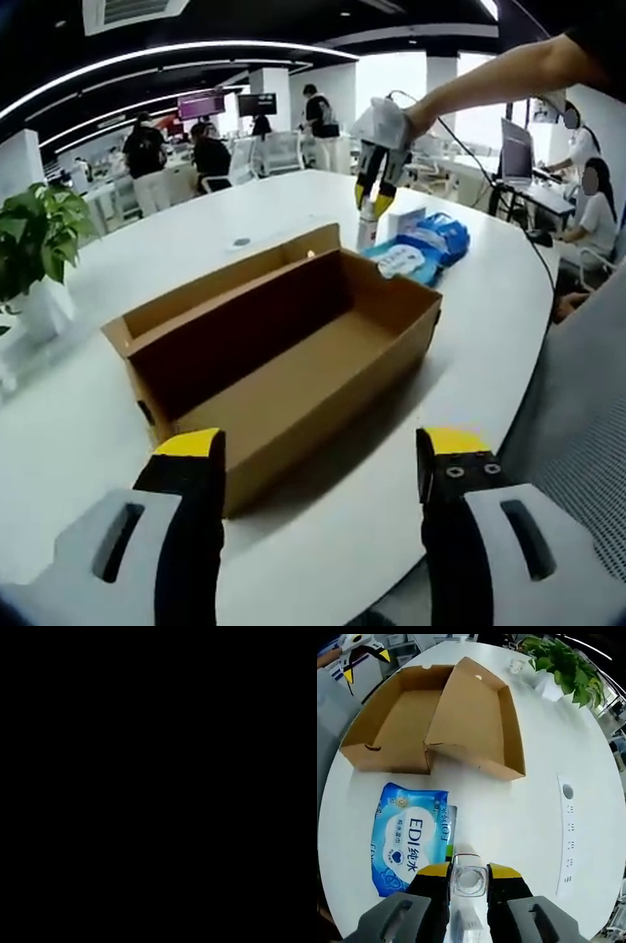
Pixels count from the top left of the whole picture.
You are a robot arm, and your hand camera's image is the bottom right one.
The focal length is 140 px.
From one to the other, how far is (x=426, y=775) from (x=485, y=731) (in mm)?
136

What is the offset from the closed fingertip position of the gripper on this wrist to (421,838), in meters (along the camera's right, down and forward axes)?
(-0.076, 0.000, 0.041)

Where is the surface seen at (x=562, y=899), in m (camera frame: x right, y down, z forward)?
(0.219, 0.256, 0.185)

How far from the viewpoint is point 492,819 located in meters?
0.222

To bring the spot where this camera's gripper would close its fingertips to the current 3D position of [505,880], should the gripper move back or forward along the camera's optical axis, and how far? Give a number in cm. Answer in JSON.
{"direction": "back", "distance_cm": 5.0}

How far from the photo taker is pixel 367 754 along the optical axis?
15.4 cm

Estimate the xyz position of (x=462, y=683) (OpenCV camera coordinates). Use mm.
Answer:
(-17, -228, 231)

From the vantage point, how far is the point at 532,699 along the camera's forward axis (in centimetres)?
38.3

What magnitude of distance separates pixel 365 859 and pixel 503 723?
0.391m

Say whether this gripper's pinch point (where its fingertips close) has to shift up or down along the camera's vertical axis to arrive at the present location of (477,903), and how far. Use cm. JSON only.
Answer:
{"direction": "down", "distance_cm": 12.9}

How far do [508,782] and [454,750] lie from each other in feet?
0.445

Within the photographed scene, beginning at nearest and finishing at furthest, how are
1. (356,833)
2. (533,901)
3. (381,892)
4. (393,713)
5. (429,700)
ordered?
1. (533,901)
2. (381,892)
3. (356,833)
4. (393,713)
5. (429,700)

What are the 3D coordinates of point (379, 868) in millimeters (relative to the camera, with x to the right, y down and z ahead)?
(-130, 110, 135)

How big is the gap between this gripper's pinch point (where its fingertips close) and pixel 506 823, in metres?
0.114

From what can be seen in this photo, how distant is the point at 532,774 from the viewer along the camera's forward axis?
0.875 feet

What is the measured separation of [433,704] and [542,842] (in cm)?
39.8

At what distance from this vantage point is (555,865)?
0.694 feet

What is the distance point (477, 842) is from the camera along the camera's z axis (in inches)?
8.12

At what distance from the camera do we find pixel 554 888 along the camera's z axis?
19.4cm

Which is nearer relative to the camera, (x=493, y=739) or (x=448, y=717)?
(x=448, y=717)

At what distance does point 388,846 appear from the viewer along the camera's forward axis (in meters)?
0.150

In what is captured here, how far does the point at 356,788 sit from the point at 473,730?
0.813 feet

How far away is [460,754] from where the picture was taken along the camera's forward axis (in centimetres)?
16.3

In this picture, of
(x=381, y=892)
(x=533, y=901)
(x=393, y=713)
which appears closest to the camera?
(x=533, y=901)

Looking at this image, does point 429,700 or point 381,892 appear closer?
point 381,892

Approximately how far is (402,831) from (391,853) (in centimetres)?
3.6

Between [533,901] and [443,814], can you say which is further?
[443,814]
